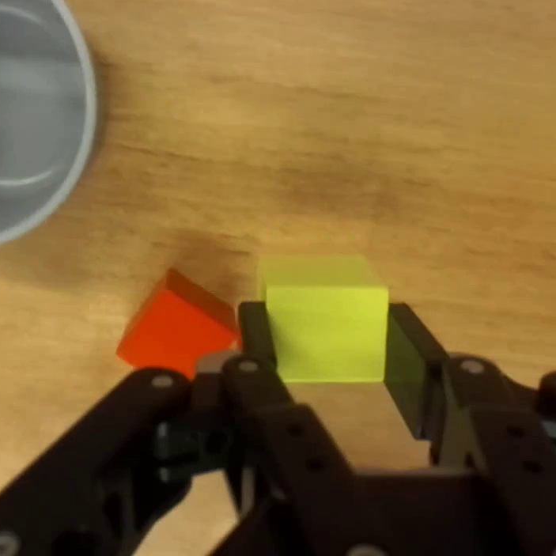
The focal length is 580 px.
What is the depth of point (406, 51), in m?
0.209
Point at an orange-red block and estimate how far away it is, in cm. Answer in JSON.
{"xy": [182, 327], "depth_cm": 20.2}
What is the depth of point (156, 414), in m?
0.109
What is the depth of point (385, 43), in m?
0.208
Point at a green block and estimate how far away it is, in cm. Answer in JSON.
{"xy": [323, 292], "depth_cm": 15.6}
